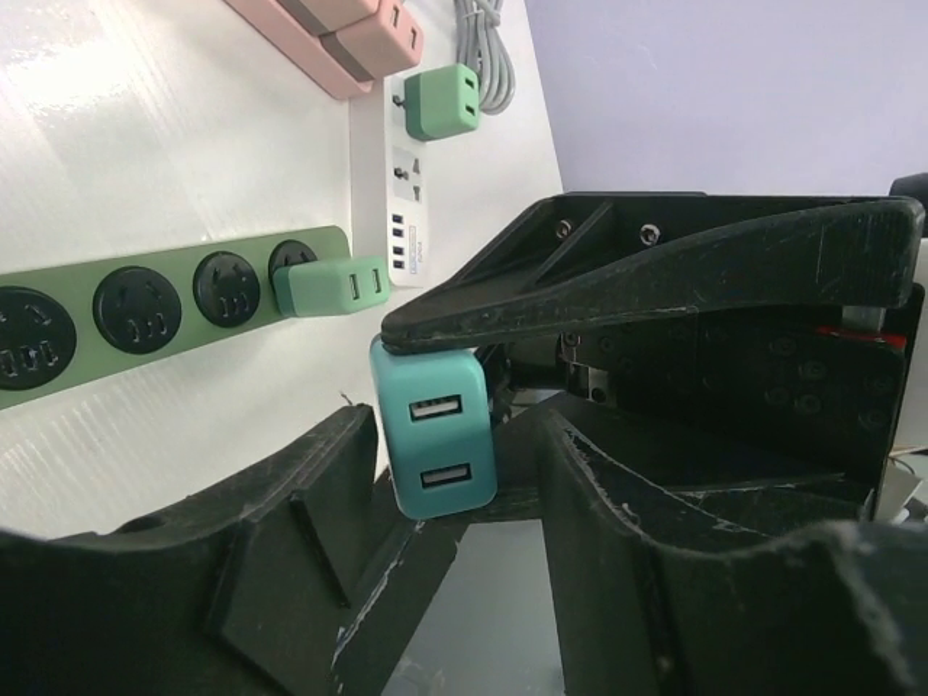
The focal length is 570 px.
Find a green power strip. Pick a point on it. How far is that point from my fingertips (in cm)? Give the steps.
Where the fingertips would meet: pixel (453, 415), depth ≈ 15.0 cm
Green power strip: pixel (81, 322), depth ≈ 21.8 cm
Ahead = object depth − fingertip depth = 21.8 − 15.0 = 6.8 cm
Right of the fingertips ≈ -14.7 cm
Down from the fingertips ≈ -2.8 cm
Straight-line distance = √(ahead² + right² + down²) = √(6.8² + (-14.7)² + (-2.8)²) = 16.4 cm
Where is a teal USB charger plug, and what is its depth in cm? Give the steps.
Location: (442, 94)
Edge pixels: (405, 107), (478, 98)
Size in the image = √((478 − 405)² + (107 − 98)²) = 74 px
Actual size ≈ 5.2 cm
Distance from the camera = focal length × actual size / size in the image = 570 × 5.2 / 74 = 40.1 cm
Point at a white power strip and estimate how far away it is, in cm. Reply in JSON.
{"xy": [387, 158], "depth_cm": 38.4}
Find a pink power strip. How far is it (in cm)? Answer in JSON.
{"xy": [321, 71], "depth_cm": 35.0}
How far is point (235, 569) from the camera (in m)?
0.064
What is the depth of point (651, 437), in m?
0.175
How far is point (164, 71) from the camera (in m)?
0.276
